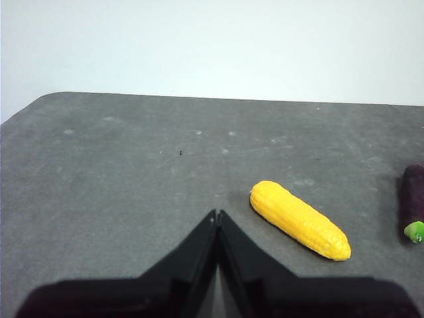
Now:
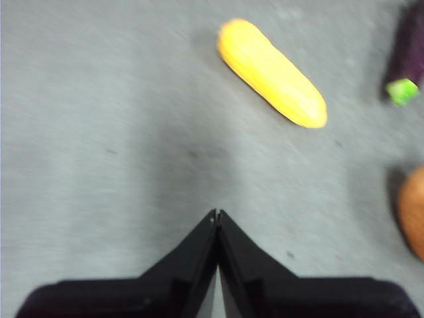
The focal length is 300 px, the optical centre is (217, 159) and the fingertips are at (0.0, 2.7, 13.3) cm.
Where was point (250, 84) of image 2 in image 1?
[278, 227]
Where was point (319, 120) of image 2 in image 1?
[344, 251]
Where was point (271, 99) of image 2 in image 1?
[298, 235]
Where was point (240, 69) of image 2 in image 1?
[268, 213]
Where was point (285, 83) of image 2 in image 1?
[308, 220]
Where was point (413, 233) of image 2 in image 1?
out of view
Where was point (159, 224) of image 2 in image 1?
out of view
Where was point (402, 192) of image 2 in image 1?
out of view
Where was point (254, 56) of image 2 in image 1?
[279, 201]
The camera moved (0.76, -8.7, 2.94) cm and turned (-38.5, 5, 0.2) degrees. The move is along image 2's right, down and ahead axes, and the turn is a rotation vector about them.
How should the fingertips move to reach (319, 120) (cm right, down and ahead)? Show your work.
Match in image 1: (344, 251)
Lens distortion: small
Without the rotation = (344, 251) rotated by (38.5, -5, -0.2) degrees = (316, 41)
Parallax in y = 41 - 120 = -79 px
Pixels from centre = 41 - 159 = -118 px
Depth = (focal length · move down - pixels from centre · move ahead) / parallax = (300 · (-8.7) - (-118) · 2.94) / (-79) = (-2610 - (-346.92)) / (-79) = -2263.08 / (-79) = 28.6 cm
Right of the camera = (x - centre x) · depth / focal length = (319 - 217) · 28.6 / 300 = 9.7 cm
Down from the camera = (y - centre y) · depth / focal length = (120 - 159) · 28.6 / 300 = -3.7 cm
Offset = (right, down, depth) - fingertips = (9.7, -3.7, 28.6) - (0.0, 2.7, 13.3) = (9.7, -6.4, 15.3) cm
Would closing now pinch that exact spot? no
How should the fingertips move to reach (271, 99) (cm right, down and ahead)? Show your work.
Match in image 1: (298, 235)
Lens distortion: small
Without the rotation = (298, 235) rotated by (38.5, -5, -0.2) degrees = (274, 24)
Parallax in y = 24 - 99 = -75 px
Pixels from centre = 24 - 159 = -135 px
Depth = (focal length · move down - pixels from centre · move ahead) / parallax = (300 · (-8.7) - (-135) · 2.94) / (-75) = (-2610 - (-396.9)) / (-75) = -2213.1 / (-75) = 29.5 cm
Right of the camera = (x - centre x) · depth / focal length = (271 - 217) · 29.5 / 300 = 5.3 cm
Down from the camera = (y - centre y) · depth / focal length = (99 - 159) · 29.5 / 300 = -5.9 cm
Offset = (right, down, depth) - fingertips = (5.3, -5.9, 29.5) - (0.0, 2.7, 13.3) = (5.3, -8.6, 16.2) cm
Would closing now pinch that exact spot? no
